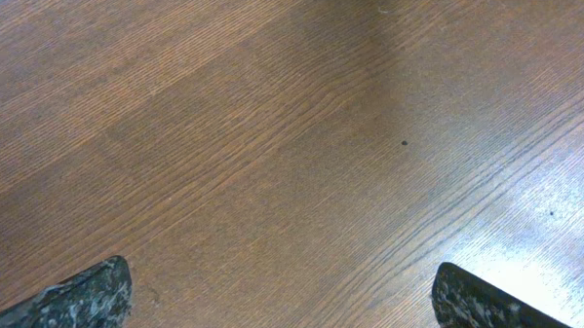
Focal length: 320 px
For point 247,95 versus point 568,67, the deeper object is point 568,67.
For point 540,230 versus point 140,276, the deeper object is point 540,230.
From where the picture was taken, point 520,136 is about 32.6 centimeters away.
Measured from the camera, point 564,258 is 31.6 centimeters away.
